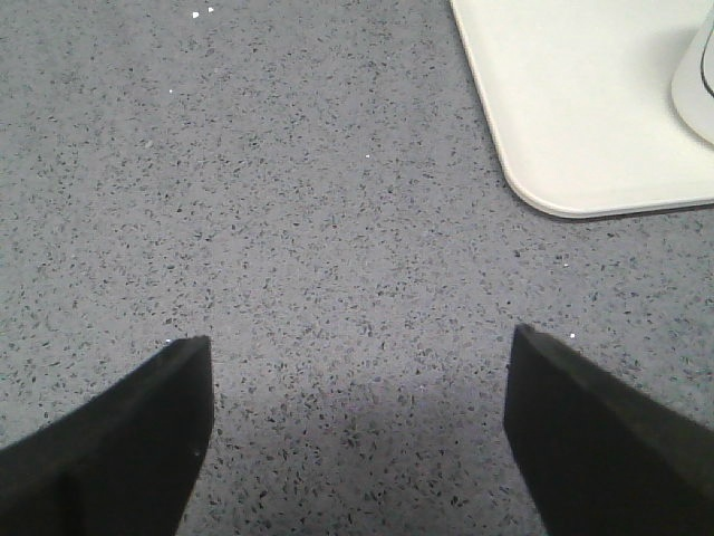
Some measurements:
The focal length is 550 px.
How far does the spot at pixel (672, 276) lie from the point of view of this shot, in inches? 10.6in.
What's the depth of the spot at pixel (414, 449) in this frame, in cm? 23.1cm.
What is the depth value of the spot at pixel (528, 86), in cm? 33.7cm.
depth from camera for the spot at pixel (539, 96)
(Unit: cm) 33.3cm.
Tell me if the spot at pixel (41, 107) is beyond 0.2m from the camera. Yes.
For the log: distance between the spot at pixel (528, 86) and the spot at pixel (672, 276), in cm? 14.0cm.
